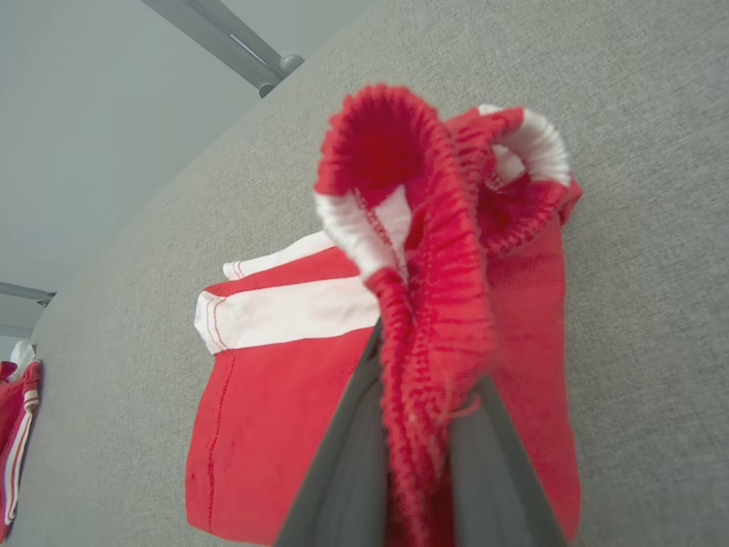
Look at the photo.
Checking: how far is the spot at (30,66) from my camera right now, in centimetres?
It's about 54.3 centimetres away.
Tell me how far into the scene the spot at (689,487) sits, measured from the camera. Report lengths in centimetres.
Somewhere near 11.0 centimetres.
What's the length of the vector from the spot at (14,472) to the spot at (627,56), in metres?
It comes to 0.730 metres.
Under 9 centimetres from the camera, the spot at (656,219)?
No.
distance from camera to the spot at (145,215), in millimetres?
Around 437 millimetres.
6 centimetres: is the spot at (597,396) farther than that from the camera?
Yes.
